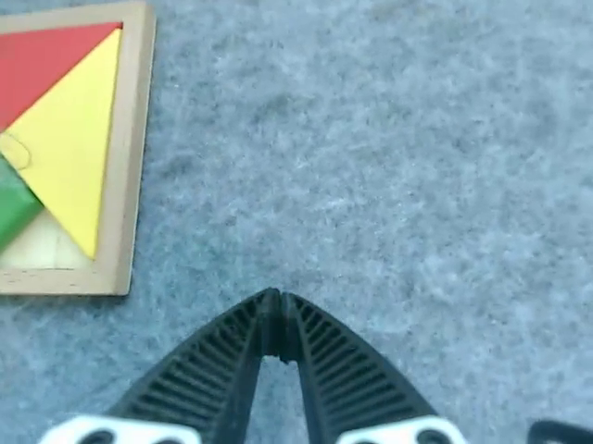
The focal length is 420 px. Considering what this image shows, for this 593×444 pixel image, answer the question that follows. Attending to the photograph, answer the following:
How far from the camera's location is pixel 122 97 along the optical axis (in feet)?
0.530

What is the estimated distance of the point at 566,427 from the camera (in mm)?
123

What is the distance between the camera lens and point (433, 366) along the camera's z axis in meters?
0.133

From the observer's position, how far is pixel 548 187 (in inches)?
5.49

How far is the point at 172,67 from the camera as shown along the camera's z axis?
0.563 ft

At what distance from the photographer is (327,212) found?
149 millimetres

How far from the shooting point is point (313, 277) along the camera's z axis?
145 millimetres

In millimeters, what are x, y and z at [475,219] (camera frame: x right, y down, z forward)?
(57, -1, 141)

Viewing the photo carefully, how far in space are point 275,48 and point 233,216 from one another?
70 mm

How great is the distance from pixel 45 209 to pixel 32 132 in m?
0.030

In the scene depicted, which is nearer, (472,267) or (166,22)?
(472,267)

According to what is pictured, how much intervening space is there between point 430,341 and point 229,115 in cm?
11.0

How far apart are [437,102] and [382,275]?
66mm

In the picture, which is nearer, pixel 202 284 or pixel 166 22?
pixel 202 284

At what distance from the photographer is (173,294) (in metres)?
0.150

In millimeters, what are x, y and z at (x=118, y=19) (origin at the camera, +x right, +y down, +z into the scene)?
(-76, -82, 170)

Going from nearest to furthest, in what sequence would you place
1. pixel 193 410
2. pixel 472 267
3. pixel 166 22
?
pixel 193 410, pixel 472 267, pixel 166 22

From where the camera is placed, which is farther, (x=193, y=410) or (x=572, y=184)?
(x=572, y=184)

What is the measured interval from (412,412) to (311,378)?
0.072 ft

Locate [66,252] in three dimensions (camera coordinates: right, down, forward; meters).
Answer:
(-0.090, 0.011, 0.157)

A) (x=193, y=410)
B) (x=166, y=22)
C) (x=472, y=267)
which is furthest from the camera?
(x=166, y=22)

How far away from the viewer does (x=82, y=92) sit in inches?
6.44

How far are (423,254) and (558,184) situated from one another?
0.163 feet
